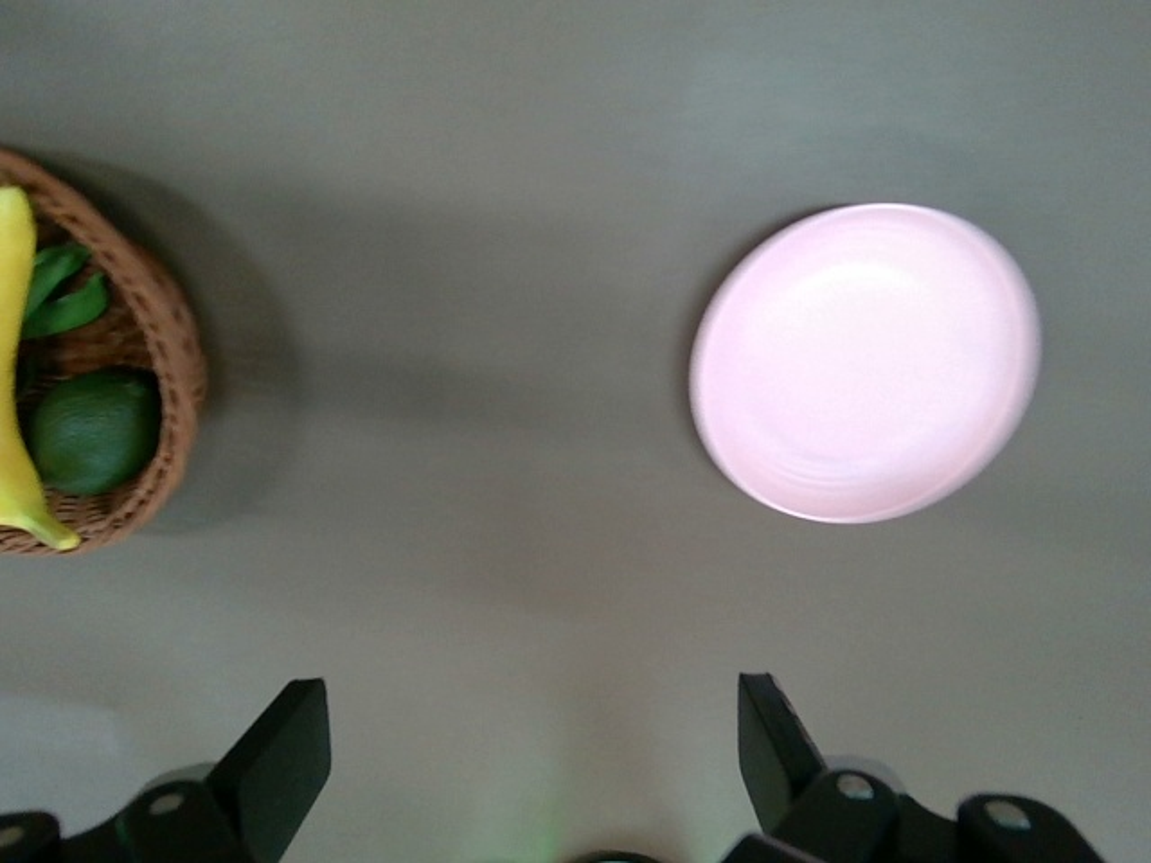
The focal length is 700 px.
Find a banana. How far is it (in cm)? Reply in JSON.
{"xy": [9, 324], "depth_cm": 35.9}
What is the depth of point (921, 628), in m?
0.50
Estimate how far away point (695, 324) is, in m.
0.43
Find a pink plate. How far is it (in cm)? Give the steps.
Pixel: (865, 362)
Endpoints: (865, 205), (865, 522)
Size in the image = 522 - 205 = 317 px
True size ≈ 19.5 cm
Distance = focal length × true size / size in the image = 700 × 19.5 / 317 = 43.1 cm
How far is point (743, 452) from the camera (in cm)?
43.9
